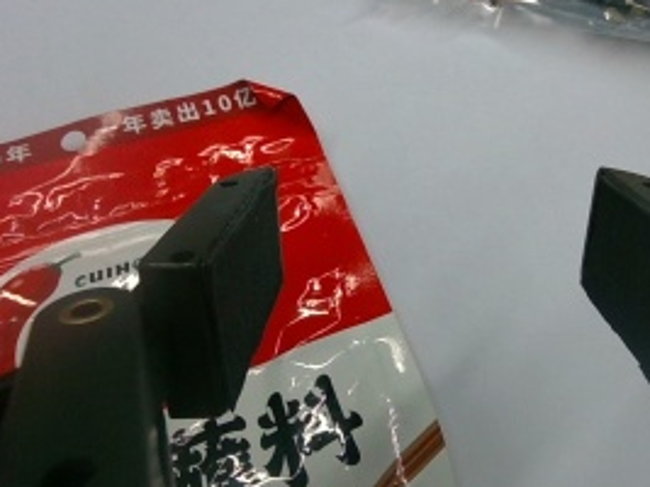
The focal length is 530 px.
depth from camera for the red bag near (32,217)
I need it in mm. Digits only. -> 182
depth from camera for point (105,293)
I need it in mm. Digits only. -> 83
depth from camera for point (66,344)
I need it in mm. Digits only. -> 72
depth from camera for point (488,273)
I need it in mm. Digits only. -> 171
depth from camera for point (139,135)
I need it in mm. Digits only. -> 192
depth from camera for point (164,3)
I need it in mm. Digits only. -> 248
